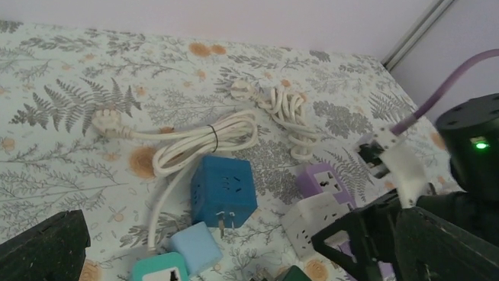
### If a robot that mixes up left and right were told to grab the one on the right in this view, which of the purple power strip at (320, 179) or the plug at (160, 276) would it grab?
the plug

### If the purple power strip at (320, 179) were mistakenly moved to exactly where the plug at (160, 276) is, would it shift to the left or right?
left

